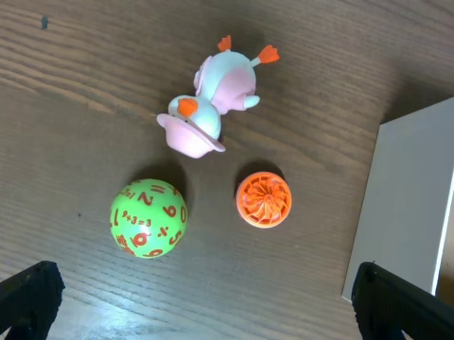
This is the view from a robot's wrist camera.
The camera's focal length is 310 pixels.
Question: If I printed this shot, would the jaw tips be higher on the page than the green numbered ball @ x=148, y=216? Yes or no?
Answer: no

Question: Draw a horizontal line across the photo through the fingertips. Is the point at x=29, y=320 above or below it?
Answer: below

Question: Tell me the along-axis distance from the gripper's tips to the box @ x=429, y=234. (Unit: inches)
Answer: 4.2 in

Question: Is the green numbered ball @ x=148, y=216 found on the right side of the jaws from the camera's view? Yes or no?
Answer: no

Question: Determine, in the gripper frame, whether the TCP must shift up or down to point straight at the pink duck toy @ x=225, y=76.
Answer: up

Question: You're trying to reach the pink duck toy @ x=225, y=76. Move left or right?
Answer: right

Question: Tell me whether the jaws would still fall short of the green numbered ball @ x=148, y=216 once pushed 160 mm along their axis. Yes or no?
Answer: no

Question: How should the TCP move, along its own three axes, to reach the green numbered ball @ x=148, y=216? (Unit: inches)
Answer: 1.6 in to the left, 2.4 in down, 4.8 in forward

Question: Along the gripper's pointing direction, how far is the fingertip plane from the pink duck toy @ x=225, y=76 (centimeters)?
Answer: 20.5 cm

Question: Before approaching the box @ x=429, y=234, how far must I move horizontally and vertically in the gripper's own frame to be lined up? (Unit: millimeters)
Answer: 165 mm to the right, 66 mm down

